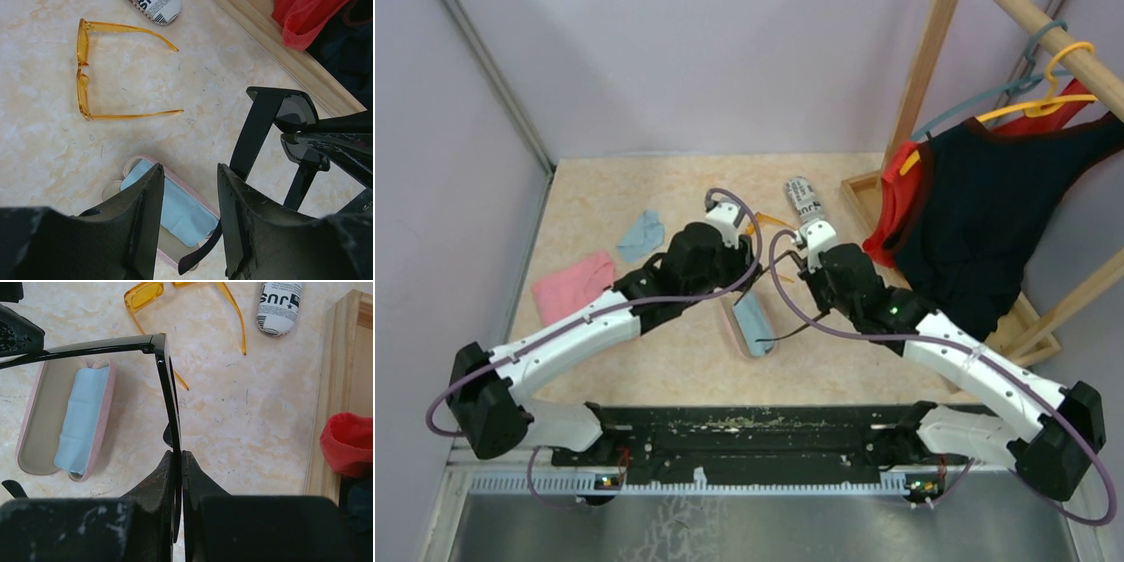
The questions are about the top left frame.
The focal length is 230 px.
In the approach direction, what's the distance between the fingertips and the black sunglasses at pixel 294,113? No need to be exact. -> Roughly 0.04 m ahead of the tips.
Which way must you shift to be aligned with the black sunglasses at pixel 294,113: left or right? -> Looks like right.
